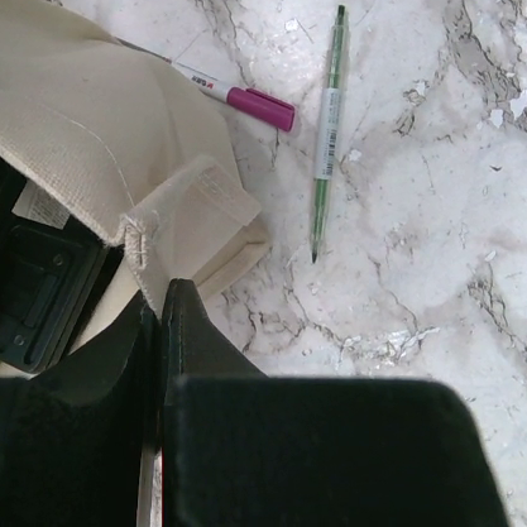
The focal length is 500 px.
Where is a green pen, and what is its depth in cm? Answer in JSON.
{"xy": [331, 94], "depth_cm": 26.7}
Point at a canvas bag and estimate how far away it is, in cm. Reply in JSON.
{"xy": [92, 116], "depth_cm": 15.5}
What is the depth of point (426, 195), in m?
0.252
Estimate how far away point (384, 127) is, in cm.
26.0
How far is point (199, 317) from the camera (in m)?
0.110
